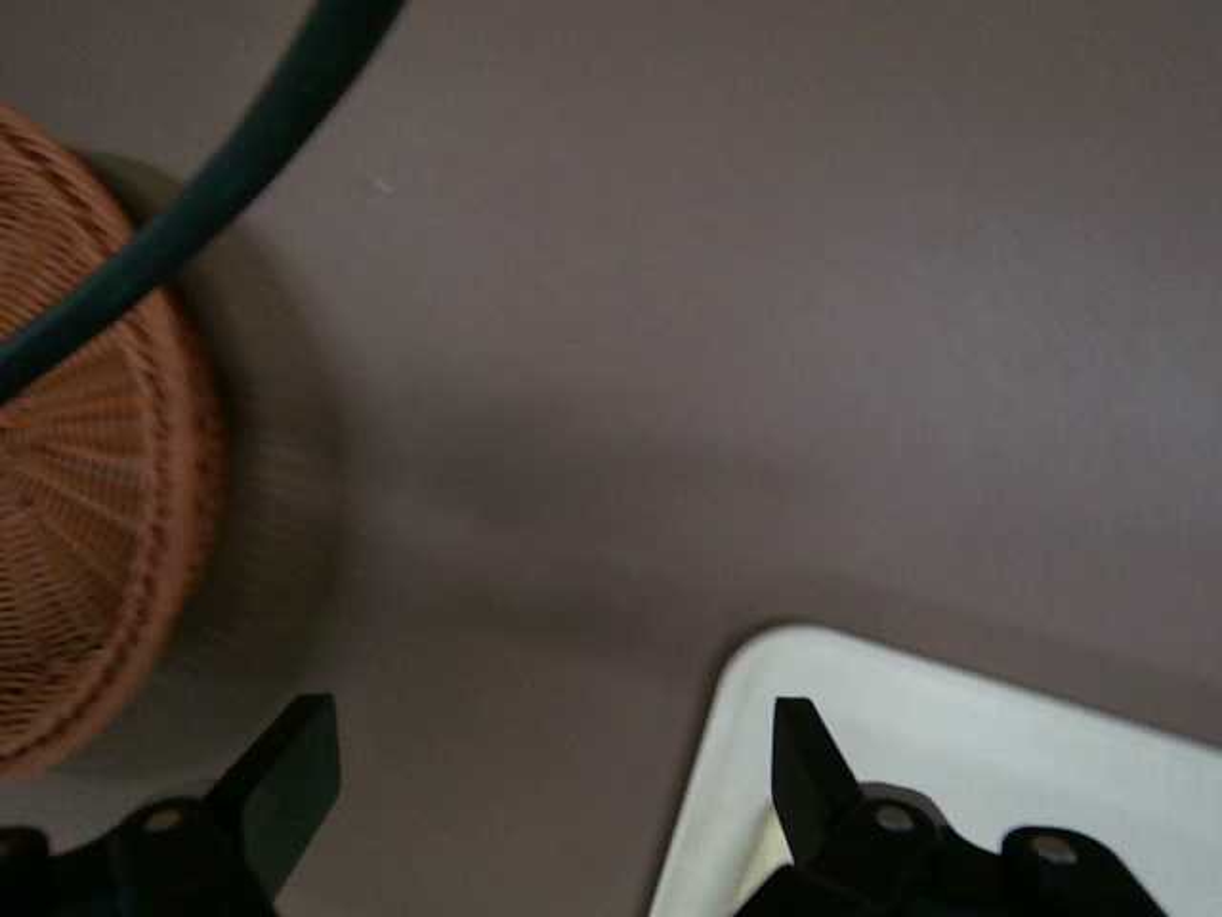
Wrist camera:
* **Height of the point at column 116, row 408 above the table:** 1.7 cm.
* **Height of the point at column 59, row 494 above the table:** 1.7 cm.
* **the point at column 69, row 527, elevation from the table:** 1.6 cm.
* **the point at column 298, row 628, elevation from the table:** 0.0 cm.
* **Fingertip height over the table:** 13.9 cm.
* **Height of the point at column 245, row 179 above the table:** 12.8 cm.
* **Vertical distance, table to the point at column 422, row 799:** 0.0 cm.
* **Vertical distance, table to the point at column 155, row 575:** 5.9 cm.
